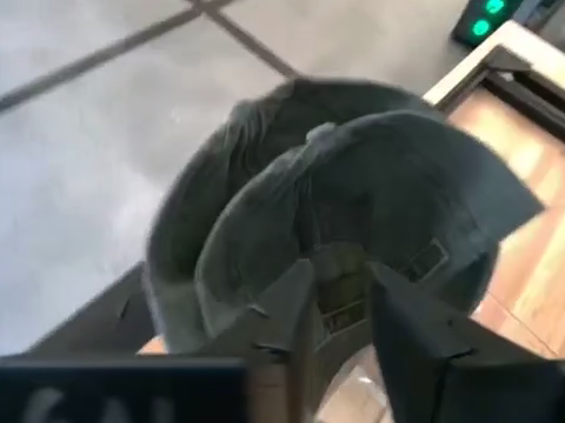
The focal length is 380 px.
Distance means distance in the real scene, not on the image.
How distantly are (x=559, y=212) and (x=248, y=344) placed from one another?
1.668ft

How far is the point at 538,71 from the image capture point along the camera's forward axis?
21.62 inches

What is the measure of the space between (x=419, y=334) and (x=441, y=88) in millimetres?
506

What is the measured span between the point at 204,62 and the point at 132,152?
0.534 meters

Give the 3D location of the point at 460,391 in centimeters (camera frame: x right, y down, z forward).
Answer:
(2.6, 2.6, 5.2)

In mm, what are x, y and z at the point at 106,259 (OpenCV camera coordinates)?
(-551, 150, 1242)

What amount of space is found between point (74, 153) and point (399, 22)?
1668 millimetres

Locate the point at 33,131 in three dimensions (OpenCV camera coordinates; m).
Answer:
(-0.896, -0.291, 1.445)

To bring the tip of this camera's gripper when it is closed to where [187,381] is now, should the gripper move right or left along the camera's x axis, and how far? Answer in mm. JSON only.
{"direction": "left", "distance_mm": 28}

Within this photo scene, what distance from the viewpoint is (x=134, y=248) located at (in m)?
1.266

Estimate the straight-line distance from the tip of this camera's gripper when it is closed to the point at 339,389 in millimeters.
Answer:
254

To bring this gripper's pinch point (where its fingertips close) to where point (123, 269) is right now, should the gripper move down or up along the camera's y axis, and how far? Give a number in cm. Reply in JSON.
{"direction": "down", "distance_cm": 16.2}

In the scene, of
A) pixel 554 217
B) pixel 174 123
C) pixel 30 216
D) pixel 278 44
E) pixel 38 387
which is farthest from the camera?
pixel 278 44

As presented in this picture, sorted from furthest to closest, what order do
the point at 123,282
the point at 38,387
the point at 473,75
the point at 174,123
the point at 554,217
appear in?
the point at 174,123
the point at 123,282
the point at 473,75
the point at 554,217
the point at 38,387

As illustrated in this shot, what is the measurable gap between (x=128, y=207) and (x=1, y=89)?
2.363ft

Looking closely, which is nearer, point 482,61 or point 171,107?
point 482,61

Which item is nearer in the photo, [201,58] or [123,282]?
[123,282]

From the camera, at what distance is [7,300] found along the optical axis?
3.806 ft

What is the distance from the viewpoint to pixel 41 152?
55.35 inches

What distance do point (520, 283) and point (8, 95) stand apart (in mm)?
1779

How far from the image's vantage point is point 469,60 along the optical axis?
533mm

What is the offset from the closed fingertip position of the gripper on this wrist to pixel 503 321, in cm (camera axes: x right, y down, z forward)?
(20.3, 9.1, 25.5)

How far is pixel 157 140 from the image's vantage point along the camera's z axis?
1.473 m

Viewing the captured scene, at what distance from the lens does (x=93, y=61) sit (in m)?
1.631

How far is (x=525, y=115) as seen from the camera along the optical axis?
50.6 cm

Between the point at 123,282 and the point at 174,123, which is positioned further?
the point at 174,123

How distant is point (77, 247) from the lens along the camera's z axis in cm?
125.2
